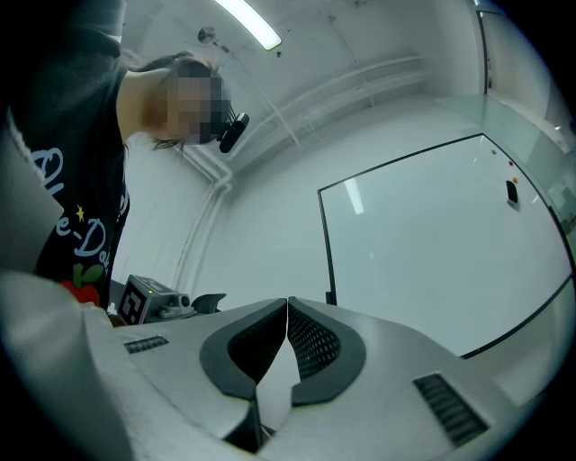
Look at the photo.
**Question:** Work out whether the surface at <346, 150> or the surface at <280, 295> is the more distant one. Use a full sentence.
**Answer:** Looking at the surface at <346, 150> and the surface at <280, 295>, the one further back is the surface at <346, 150>.

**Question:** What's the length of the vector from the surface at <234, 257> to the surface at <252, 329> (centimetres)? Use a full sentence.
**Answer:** Taking depth into account, the surface at <234, 257> and the surface at <252, 329> are 151 cm apart.

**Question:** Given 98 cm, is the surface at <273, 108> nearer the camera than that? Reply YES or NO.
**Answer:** NO.

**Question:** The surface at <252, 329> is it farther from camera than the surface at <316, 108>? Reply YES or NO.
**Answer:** NO.

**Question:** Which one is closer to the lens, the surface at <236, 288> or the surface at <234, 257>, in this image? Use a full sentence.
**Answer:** For the surface at <236, 288> versus the surface at <234, 257>, closer to the camera is the surface at <236, 288>.

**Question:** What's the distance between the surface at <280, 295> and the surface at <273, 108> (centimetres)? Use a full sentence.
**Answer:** A string stretched from the surface at <280, 295> to the surface at <273, 108> would measure 211 cm.

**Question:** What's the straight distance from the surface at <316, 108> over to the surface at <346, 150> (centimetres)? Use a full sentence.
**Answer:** The surface at <316, 108> and the surface at <346, 150> sit about 89 cm from each other.

